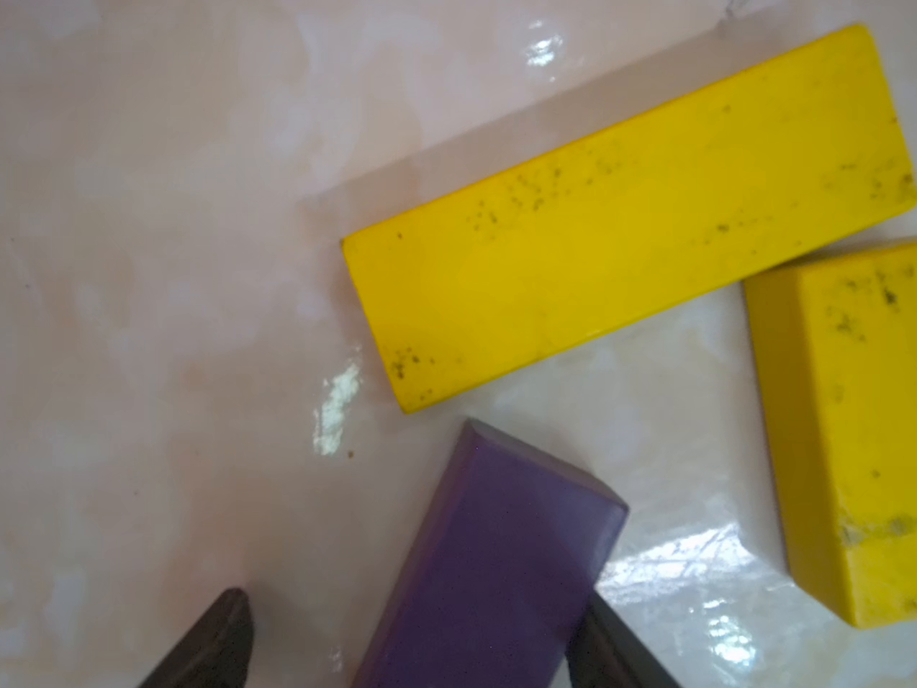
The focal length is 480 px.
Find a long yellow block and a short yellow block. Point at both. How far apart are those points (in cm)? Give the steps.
Long yellow block: pixel (626, 213), depth ≈ 7.7 cm
Short yellow block: pixel (882, 429), depth ≈ 8.0 cm
Difference in the image plane ≈ 5.5 cm
Depth difference = 8.0 - 7.7 = 0.3 cm
Total distance = √(difference in the image plane² + depth difference²) = √(5.5² + 0.3²) = 5.5 cm
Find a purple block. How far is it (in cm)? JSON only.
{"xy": [484, 587], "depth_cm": 7.9}
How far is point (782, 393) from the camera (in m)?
0.087
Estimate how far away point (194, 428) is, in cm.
9.4
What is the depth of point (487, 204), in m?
0.077
